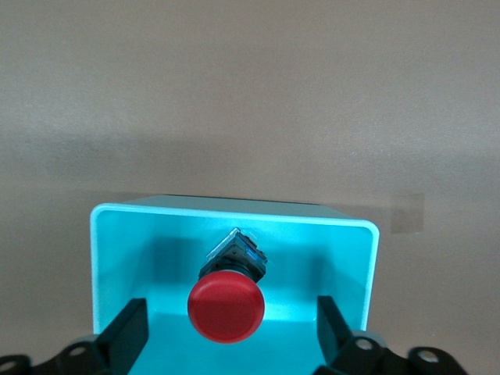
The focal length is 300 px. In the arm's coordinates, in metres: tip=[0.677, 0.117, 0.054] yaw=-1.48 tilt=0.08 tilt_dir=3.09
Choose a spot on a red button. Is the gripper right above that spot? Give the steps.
Red button: pixel (225, 305)
Where the gripper would land: (233, 305)
Gap right in the picture ≈ -0.004 m
Gap up in the picture ≈ 0.004 m
Picture right, in the arm's axes = (cos(yaw), sin(yaw)) = (cos(-1.48), sin(-1.48)) = (0.091, -0.996)
Picture up, in the arm's axes = (-sin(yaw), cos(yaw)) = (0.996, 0.091)
Move = gap right * picture right + gap up * picture up = -0.004 * (0.091, -0.996) + 0.004 * (0.996, 0.091) = (0.004, 0.004) m
Goal = tip + move = (0.677, 0.117) + (0.004, 0.004) = (0.681, 0.121) m
Length of the move = sqrt(0.004^2 + 0.004^2) = 0.006 m
Lined up (within 0.02 m)? 0.006 < 0.02, so yes
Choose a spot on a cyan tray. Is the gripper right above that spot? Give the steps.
Cyan tray: pixel (234, 215)
Where the gripper would land: (233, 305)
Gap right in the picture ≈ 0.000 m
Gap up in the picture ≈ 0.047 m
Picture right, in the arm's axes = (cos(yaw), sin(yaw)) = (cos(-1.48), sin(-1.48)) = (0.091, -0.996)
Picture up, in the arm's axes = (-sin(yaw), cos(yaw)) = (0.996, 0.091)
Move = gap right * picture right + gap up * picture up = 0.000 * (0.091, -0.996) + 0.047 * (0.996, 0.091) = (0.047, 0.004) m
Goal = tip + move = (0.677, 0.117) + (0.047, 0.004) = (0.724, 0.121) m
Length of the move = sqrt(0.047^2 + 0.004^2) = 0.047 m
Lined up (within 0.02 m)? 0.047 >= 0.02, so no
